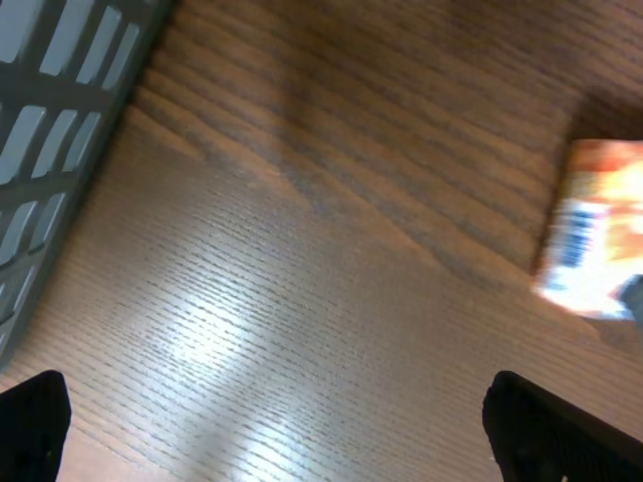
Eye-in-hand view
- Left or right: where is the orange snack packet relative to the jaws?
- right
